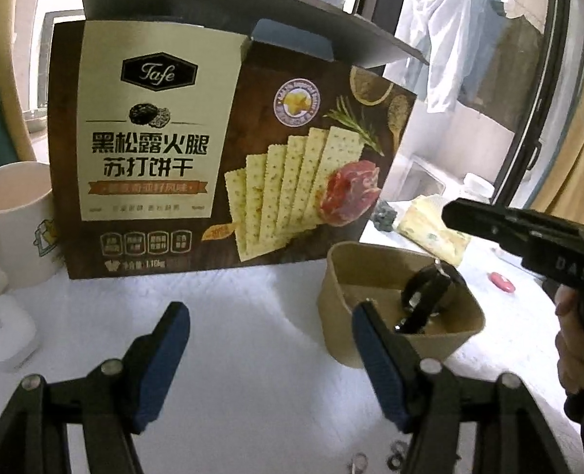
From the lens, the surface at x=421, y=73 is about 1285 millimeters away.
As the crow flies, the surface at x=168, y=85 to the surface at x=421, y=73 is 1553 millimeters.
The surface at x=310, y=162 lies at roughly 254 millimeters from the camera.
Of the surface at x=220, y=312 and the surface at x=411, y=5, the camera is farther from the surface at x=411, y=5.
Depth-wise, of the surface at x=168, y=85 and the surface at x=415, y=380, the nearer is the surface at x=415, y=380.
